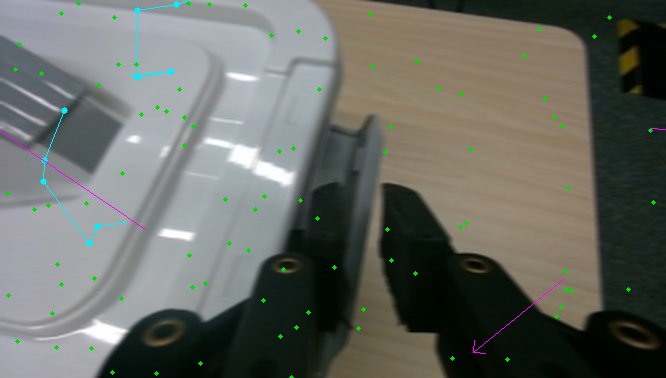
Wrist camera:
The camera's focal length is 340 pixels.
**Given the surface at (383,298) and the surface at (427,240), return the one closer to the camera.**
The surface at (427,240).

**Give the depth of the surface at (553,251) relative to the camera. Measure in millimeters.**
About 211 millimetres.

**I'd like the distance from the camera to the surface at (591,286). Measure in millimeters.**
About 200 millimetres.

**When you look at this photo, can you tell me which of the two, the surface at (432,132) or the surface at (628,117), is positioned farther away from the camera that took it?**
The surface at (628,117).

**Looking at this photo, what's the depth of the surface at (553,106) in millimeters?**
About 263 millimetres.

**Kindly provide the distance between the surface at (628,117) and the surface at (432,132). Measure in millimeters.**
About 1119 millimetres.

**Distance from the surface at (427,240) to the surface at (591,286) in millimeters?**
About 187 millimetres.

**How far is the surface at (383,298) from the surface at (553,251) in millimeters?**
About 110 millimetres.

